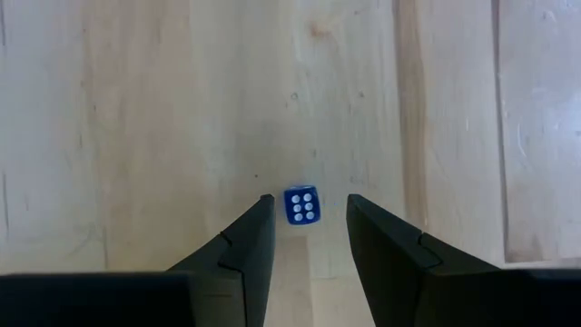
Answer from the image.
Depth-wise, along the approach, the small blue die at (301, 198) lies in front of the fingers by 1 cm.
